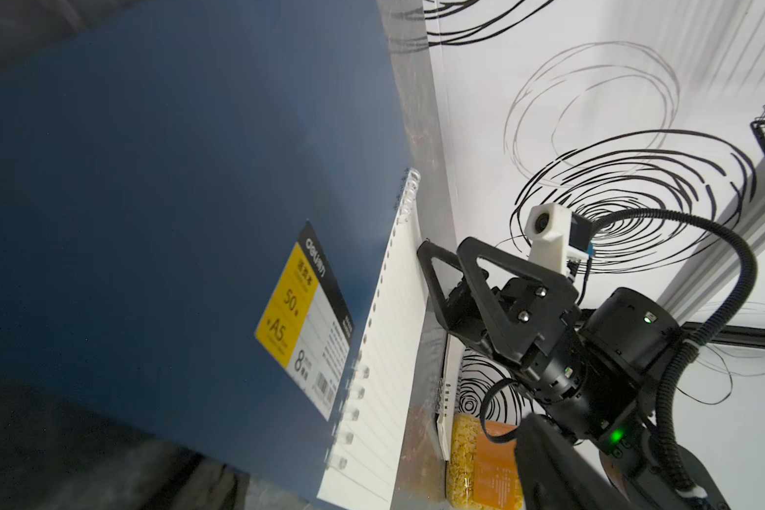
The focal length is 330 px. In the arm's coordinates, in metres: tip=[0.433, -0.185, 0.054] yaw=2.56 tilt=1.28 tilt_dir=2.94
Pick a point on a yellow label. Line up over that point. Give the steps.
Yellow label: pixel (288, 305)
Spot straight below the gripper: (258, 395)
Error right in the picture ≈ 0.018 m
Error up in the picture ≈ 0.023 m
Picture right, in the arm's axes = (cos(yaw), sin(yaw)) = (cos(2.56), sin(2.56)) = (-0.836, 0.549)
Picture up, in the arm's axes = (-sin(yaw), cos(yaw)) = (-0.549, -0.836)
Move = error right * picture right + error up * picture up = 0.018 * (-0.836, 0.549) + 0.023 * (-0.549, -0.836) = (-0.028, -0.009) m
New position = tip + move = (0.433, -0.185) + (-0.028, -0.009) = (0.405, -0.194) m
Length of the move = sqrt((-0.028)^2 + (-0.009)^2) = 0.029 m
Already lined up (within 0.02 m)? 0.029 >= 0.02, so no
